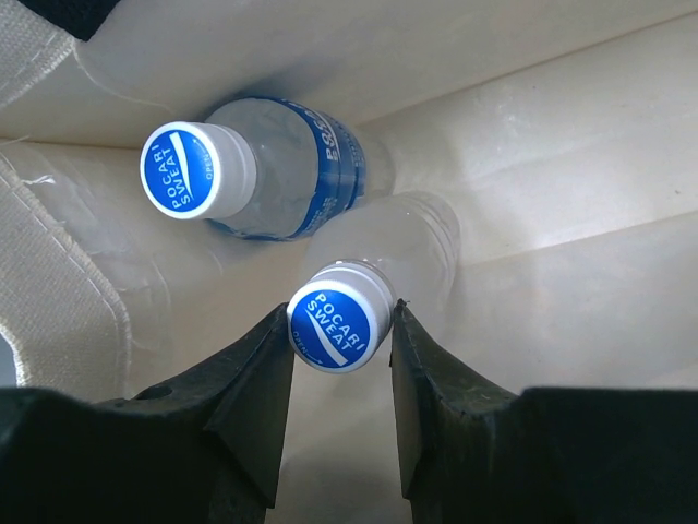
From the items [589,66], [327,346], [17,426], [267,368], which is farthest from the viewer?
[589,66]

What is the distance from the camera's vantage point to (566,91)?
0.278 meters

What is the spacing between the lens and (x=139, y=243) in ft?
0.467

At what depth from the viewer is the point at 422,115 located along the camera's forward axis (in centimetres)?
30.2

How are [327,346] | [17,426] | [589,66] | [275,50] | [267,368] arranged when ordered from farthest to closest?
1. [589,66]
2. [275,50]
3. [327,346]
4. [267,368]
5. [17,426]

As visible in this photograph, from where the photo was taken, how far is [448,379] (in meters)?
0.082

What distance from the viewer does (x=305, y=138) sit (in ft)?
0.538

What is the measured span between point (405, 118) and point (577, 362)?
19.7cm

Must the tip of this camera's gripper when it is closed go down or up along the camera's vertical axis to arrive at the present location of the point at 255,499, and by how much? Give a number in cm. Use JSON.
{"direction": "down", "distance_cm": 3.3}

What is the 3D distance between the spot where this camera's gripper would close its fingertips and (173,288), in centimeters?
6.2

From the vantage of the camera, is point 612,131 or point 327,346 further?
point 612,131

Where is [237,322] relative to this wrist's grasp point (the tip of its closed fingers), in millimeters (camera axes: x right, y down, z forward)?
(-50, 11, 49)

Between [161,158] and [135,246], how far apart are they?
32 mm

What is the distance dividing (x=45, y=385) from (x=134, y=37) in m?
0.093

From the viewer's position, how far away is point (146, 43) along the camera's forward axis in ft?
0.384

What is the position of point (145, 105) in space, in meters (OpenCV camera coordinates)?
(-0.072, -0.053, 0.145)

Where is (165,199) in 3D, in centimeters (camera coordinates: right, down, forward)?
(-5.9, -1.8, 13.1)

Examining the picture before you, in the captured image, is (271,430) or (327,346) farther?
(327,346)

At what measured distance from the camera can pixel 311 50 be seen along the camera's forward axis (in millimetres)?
168

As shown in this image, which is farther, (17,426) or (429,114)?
(429,114)

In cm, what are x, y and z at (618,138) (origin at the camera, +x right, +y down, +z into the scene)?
(17.0, -7.9, 27.5)

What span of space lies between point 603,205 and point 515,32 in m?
0.127

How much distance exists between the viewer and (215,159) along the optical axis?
0.127 m

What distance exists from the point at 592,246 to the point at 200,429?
284mm

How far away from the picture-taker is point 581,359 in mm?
261

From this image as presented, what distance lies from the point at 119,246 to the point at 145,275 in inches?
0.49

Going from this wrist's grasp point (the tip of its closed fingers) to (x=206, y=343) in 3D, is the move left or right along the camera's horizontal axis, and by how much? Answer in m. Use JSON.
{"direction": "left", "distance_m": 0.057}
